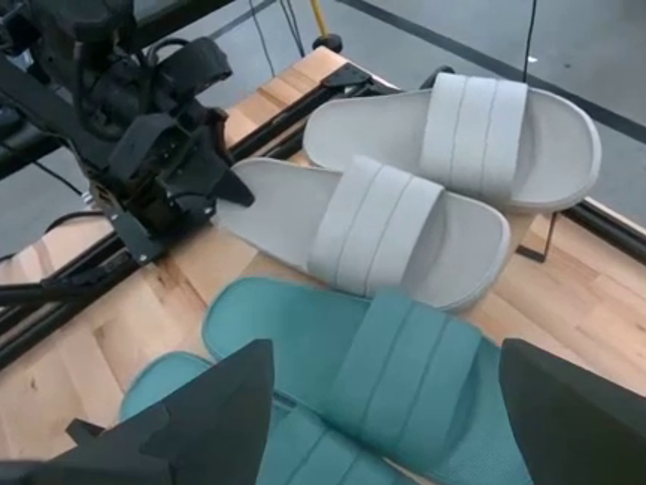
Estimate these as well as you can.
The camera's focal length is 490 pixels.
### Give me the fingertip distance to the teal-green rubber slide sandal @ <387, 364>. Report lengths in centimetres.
19.2 centimeters

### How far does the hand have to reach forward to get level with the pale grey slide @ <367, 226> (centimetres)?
24.4 centimeters

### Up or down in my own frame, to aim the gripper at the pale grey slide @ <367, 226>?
down

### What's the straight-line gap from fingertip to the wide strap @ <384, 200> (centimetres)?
25.5 centimeters

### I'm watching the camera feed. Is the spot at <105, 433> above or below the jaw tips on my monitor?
below

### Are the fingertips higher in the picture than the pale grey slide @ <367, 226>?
no

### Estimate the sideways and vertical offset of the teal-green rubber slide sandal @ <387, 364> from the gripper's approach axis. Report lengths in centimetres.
1.3 centimeters to the right and 10.2 centimeters down

